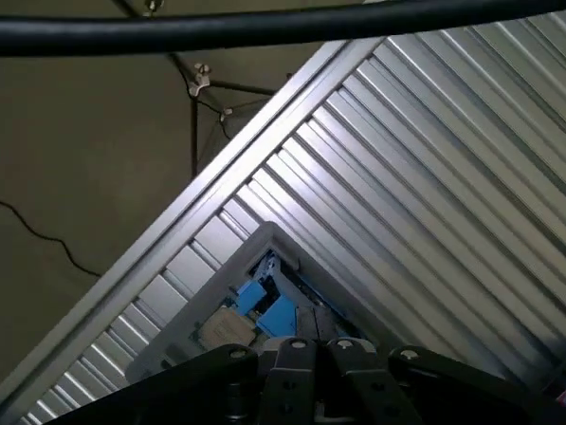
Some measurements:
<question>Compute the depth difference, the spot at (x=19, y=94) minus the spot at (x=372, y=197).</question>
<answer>86.8 centimetres</answer>
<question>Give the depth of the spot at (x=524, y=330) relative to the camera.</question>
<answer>35.3 centimetres</answer>
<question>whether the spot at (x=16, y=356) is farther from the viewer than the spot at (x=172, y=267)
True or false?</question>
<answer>true</answer>
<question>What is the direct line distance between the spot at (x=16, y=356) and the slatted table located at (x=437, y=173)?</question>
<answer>146.2 centimetres</answer>
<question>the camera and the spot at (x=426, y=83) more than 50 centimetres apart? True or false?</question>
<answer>false</answer>
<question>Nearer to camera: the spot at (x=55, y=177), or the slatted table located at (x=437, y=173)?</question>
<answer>the slatted table located at (x=437, y=173)</answer>
